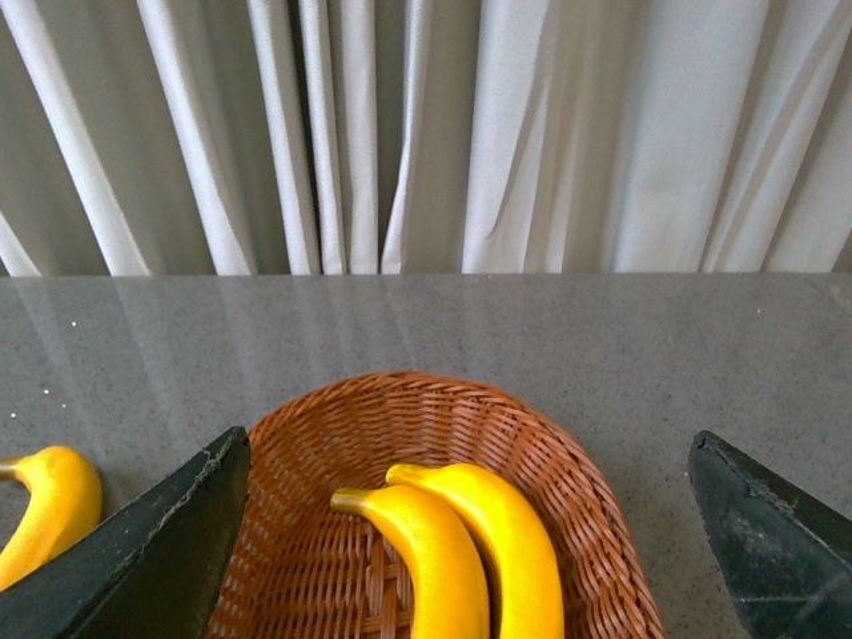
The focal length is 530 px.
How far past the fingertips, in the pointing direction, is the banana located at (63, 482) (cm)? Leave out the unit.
16.5
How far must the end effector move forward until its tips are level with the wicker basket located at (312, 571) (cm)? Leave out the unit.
11.7
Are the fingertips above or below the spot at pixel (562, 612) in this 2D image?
above
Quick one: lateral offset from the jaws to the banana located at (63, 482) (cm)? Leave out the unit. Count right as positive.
-24.2
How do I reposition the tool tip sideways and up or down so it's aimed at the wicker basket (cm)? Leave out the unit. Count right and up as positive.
(-7.4, -20.7)
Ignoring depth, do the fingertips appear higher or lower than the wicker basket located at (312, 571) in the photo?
higher
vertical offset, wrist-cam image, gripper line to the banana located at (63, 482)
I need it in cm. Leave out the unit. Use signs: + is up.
-18.7
